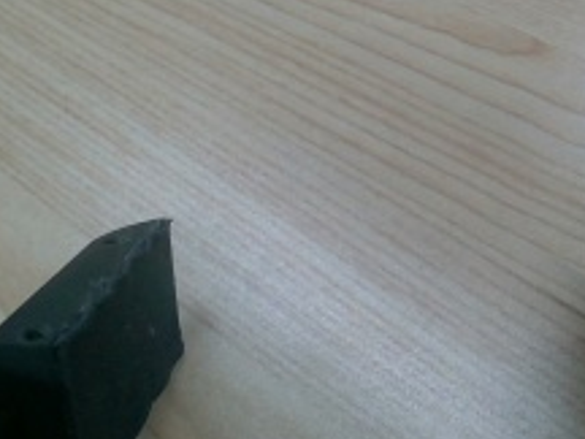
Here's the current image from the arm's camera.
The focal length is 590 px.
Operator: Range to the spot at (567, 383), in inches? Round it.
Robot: 4 inches
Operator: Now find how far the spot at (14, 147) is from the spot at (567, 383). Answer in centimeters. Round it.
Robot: 12 centimeters
